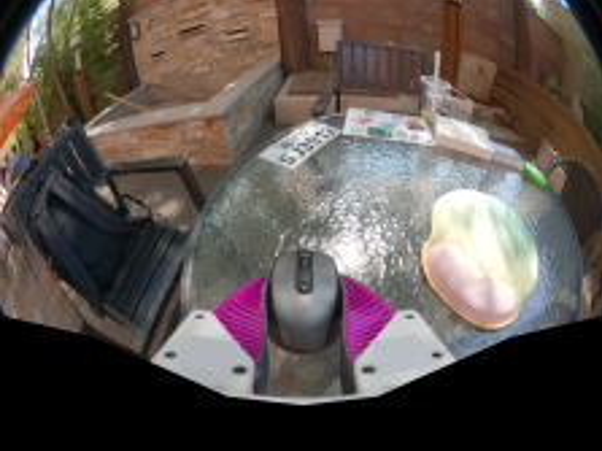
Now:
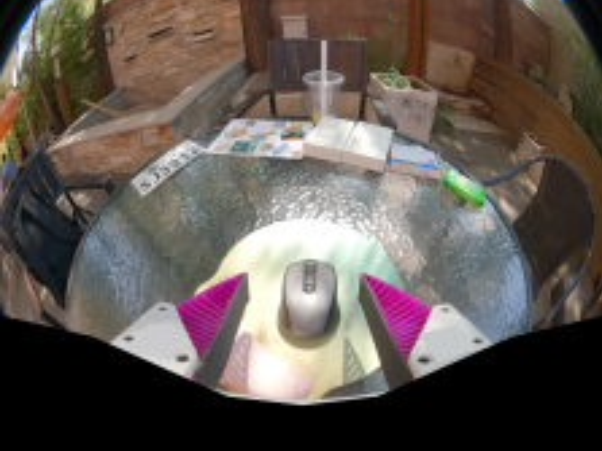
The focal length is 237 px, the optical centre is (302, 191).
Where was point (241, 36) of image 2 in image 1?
[277, 37]
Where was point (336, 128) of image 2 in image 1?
[451, 124]
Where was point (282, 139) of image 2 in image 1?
[408, 129]
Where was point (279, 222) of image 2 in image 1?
[451, 193]
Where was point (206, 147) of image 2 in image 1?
[340, 128]
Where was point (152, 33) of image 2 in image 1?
[182, 30]
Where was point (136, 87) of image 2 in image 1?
[163, 84]
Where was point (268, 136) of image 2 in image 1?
[395, 125]
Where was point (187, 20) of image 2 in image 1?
[220, 18]
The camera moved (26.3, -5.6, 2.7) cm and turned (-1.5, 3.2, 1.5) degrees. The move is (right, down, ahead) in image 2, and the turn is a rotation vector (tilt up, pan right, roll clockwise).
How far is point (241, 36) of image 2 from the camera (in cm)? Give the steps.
Same point in image 1: (277, 37)
Lens distortion: too large to triangulate
Estimated depth: about 249.1 cm
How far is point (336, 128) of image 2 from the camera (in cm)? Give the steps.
Same point in image 1: (451, 124)
Lens distortion: too large to triangulate
Estimated depth: about 46.5 cm
